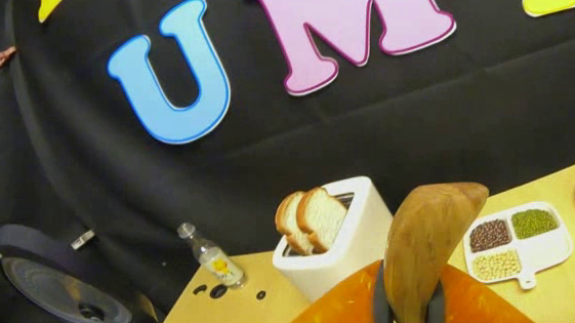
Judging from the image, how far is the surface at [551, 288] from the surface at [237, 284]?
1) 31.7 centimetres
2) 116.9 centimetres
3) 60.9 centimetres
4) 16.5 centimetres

3

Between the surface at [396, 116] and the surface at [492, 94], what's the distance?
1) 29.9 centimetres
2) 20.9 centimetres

2

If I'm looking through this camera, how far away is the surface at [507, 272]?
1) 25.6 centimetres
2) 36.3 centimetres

2

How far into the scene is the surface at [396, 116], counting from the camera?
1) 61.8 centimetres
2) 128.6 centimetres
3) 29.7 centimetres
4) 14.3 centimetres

1

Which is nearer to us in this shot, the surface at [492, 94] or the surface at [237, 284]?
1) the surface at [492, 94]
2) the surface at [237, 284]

1

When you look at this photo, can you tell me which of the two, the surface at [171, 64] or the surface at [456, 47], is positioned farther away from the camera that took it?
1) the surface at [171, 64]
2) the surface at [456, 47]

1

